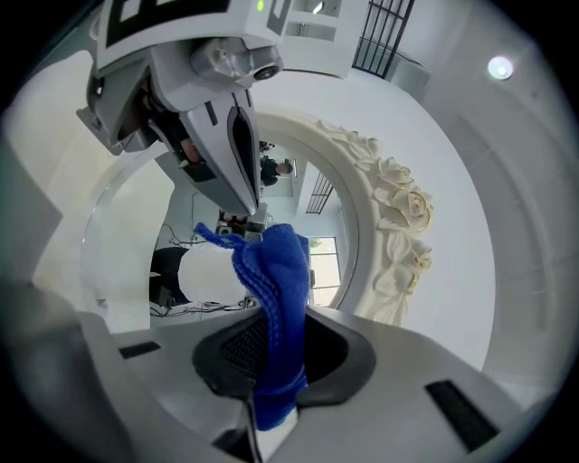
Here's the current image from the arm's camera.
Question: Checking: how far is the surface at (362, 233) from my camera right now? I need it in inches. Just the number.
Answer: 5.5

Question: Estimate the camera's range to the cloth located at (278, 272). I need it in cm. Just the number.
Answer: 9.2

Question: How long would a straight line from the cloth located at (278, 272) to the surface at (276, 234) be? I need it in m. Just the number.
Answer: 0.027

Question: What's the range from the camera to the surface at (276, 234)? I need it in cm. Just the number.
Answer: 9.8

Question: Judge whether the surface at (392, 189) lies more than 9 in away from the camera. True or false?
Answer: False.

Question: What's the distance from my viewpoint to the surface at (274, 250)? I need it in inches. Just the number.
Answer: 3.8

